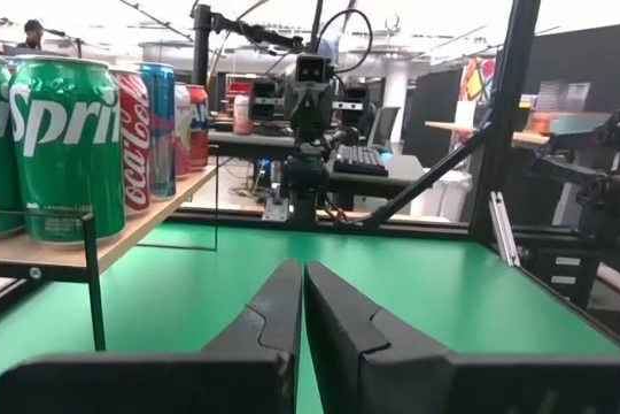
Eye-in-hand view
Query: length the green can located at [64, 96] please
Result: My estimate is 9.9 cm.
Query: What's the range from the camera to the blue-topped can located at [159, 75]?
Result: It's 37.2 cm away.
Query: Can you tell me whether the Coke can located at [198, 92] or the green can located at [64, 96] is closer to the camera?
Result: The green can, I think.
